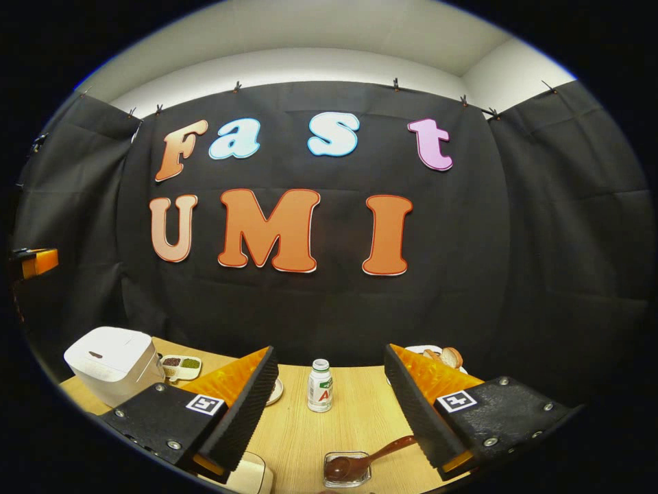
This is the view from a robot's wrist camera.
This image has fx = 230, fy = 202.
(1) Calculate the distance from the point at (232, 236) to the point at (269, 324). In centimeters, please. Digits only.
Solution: 38.3
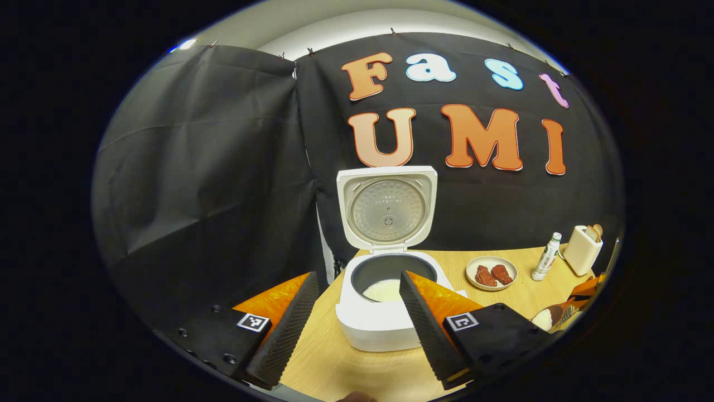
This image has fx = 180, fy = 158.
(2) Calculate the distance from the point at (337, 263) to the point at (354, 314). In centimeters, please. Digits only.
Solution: 96.8
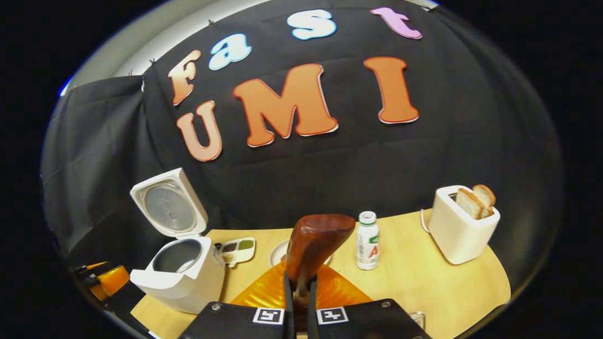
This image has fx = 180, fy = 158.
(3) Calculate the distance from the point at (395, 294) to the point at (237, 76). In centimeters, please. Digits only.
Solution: 97.0
